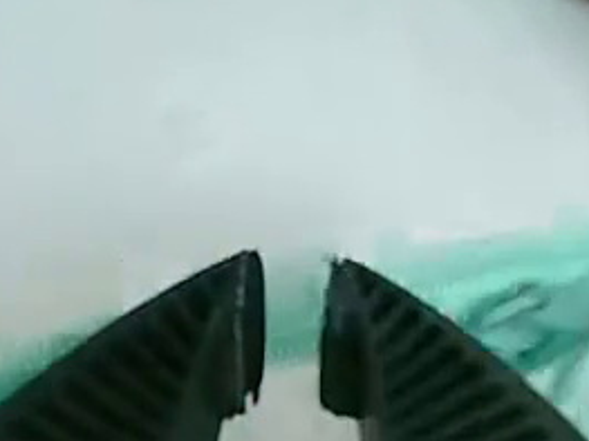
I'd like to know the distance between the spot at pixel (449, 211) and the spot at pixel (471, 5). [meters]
0.144 m

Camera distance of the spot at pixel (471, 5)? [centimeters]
52.2 cm

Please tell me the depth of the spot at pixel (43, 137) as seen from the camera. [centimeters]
44.9 cm

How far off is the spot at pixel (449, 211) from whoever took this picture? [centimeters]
43.2 cm

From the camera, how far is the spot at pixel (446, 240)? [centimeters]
42.2 cm

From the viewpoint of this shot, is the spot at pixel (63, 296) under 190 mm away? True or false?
False

